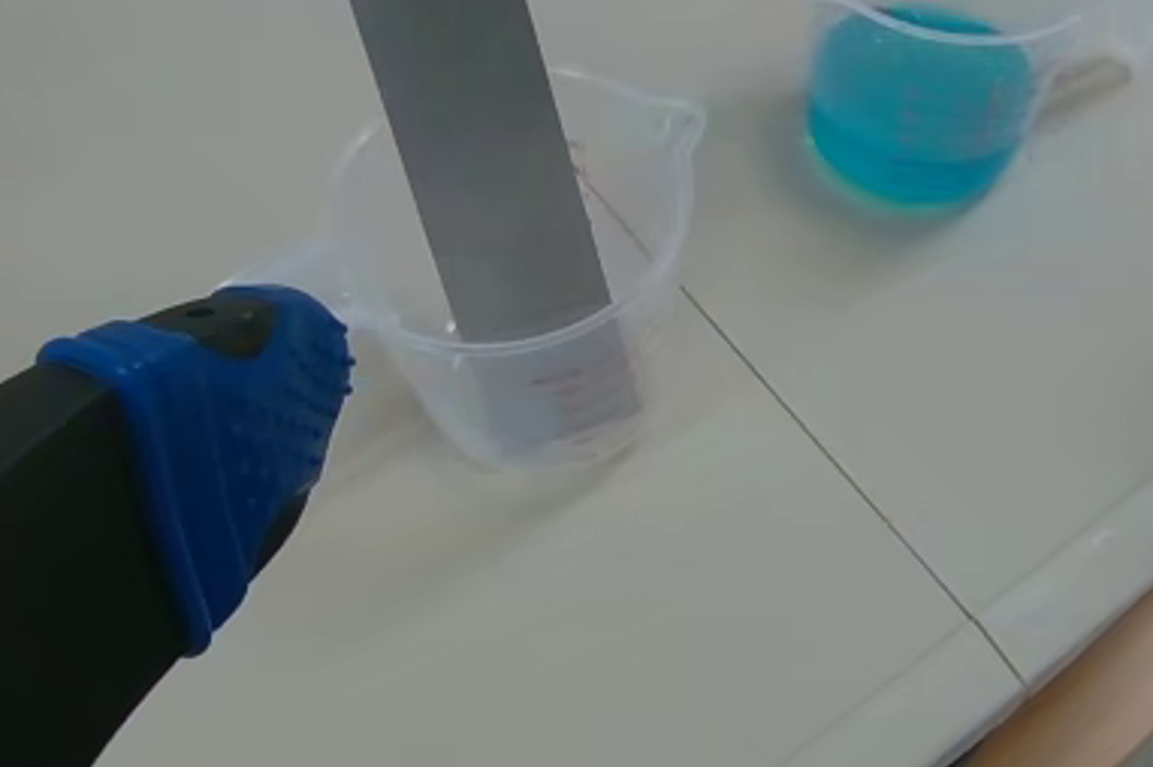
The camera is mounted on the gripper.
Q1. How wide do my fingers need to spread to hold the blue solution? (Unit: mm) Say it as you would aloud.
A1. Seventy-three millimetres

